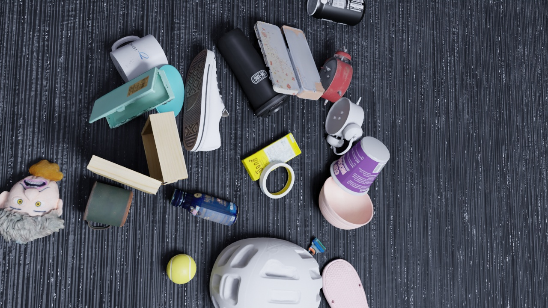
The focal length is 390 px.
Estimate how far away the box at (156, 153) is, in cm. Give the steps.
Edge pixels: (88, 169), (176, 123)
Actual span: about 20.1 cm
Span in pixels = sqrt((176 - 88)^2 + (169 - 123)^2) = 99 px
Depth = focal length * actual span / span in pixels = 390 * 20.1 / 99 = 79.2 cm
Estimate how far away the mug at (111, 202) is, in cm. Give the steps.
Edge pixels: (108, 184), (96, 229)
Actual span: about 10.0 cm
Span in pixels = sqrt((108 - 96)^2 + (229 - 184)^2) = 47 px
Depth = focal length * actual span / span in pixels = 390 * 10.0 / 47 = 83.0 cm
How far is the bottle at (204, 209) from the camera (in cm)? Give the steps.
Edge pixels: (172, 196), (237, 216)
Actual span: about 16.1 cm
Span in pixels = sqrt((237 - 172)^2 + (216 - 196)^2) = 68 px
Depth = focal length * actual span / span in pixels = 390 * 16.1 / 68 = 92.3 cm
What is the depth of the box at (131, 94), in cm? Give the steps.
Edge pixels: (89, 120), (168, 81)
Actual span: about 18.4 cm
Span in pixels = sqrt((168 - 89)^2 + (120 - 81)^2) = 88 px
Depth = focal length * actual span / span in pixels = 390 * 18.4 / 88 = 81.5 cm
